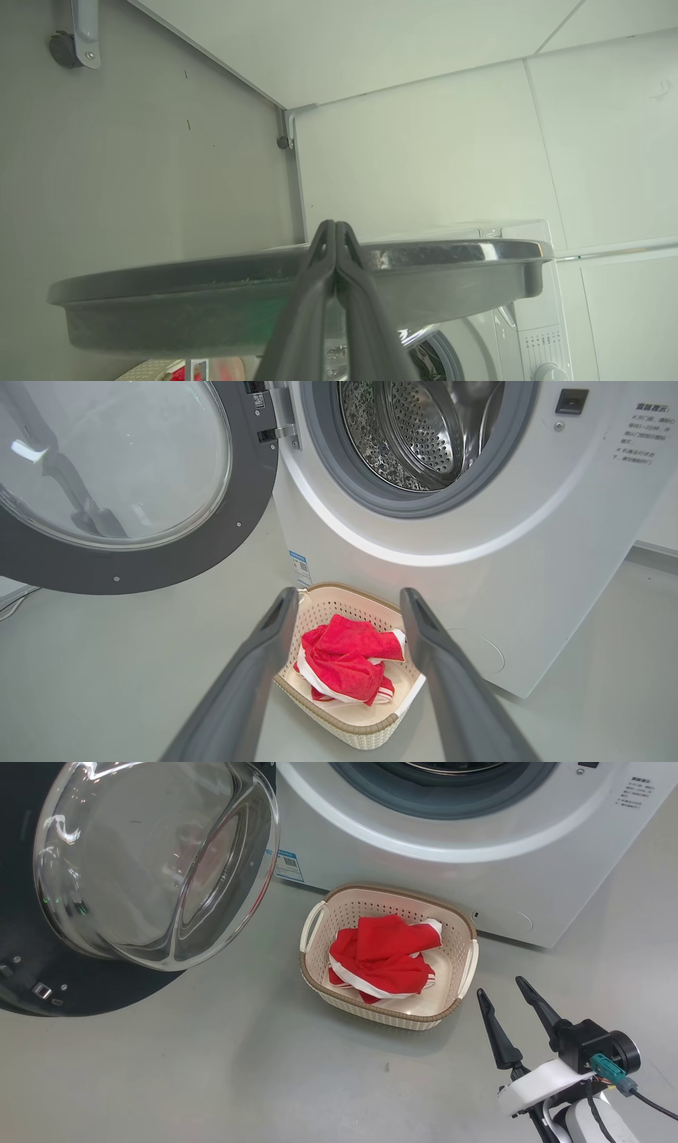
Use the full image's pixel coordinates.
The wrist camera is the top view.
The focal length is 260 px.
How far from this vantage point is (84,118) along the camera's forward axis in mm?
508

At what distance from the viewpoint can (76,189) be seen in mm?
467

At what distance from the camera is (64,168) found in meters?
0.46

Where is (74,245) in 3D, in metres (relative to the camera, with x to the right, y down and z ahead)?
(-0.471, 0.070, 0.443)

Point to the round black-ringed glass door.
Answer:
[450,264]

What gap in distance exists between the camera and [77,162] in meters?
0.48

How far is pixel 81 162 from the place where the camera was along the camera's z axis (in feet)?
1.60

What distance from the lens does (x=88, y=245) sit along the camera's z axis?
46.8 centimetres

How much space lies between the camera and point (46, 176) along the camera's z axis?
1.394 ft

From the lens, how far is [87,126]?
0.51 meters
